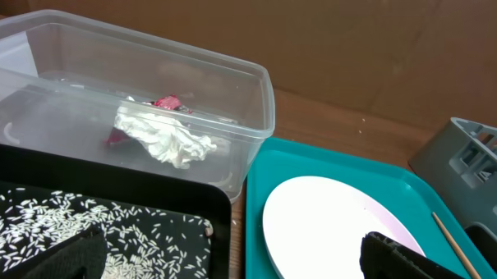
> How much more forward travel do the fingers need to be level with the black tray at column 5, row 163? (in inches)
Looks like 5.7 inches.
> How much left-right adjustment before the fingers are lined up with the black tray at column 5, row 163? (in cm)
That's 21.5 centimetres left.
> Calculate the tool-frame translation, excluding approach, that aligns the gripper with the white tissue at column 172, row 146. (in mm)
It's 63 millimetres left and 47 millimetres down.
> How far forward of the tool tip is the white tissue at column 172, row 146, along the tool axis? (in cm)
Approx. 17.6 centimetres.
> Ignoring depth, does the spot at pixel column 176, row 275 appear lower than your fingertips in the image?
Yes.
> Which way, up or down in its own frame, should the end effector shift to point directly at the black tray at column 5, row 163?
It's down in the gripper's frame.
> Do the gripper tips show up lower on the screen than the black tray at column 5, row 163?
Yes.
